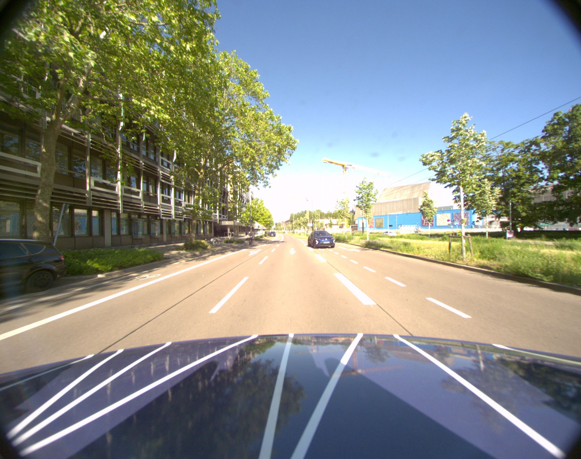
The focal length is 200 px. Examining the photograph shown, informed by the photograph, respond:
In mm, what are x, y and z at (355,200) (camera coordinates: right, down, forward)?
(5983, -2900, 19226)

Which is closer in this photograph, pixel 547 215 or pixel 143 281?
pixel 143 281

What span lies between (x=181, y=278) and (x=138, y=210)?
54.2 feet

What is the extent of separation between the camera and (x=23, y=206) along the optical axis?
37.3 feet

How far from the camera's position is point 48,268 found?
623cm

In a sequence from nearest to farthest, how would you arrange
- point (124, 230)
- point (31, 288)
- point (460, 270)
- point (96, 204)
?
point (31, 288) → point (460, 270) → point (96, 204) → point (124, 230)

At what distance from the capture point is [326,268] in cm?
890

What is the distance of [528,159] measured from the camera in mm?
30563

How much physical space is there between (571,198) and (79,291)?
50.4 meters

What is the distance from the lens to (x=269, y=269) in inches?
356

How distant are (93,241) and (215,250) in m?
8.68

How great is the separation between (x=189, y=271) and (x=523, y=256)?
485 inches

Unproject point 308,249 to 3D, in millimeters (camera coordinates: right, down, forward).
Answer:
(1473, 1543, 17970)

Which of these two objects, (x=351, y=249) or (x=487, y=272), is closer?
(x=487, y=272)

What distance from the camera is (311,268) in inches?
355

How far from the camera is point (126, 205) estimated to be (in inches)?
668

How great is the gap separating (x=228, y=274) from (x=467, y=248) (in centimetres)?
1080

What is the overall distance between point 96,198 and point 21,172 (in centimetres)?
441

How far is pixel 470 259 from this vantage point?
8.91 m

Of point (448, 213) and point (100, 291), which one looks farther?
point (448, 213)

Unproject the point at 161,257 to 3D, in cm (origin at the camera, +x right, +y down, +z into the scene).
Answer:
(-794, 156, 1249)

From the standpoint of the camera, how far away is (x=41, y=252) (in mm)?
6108

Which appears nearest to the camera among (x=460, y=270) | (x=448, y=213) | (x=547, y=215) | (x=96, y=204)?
(x=460, y=270)
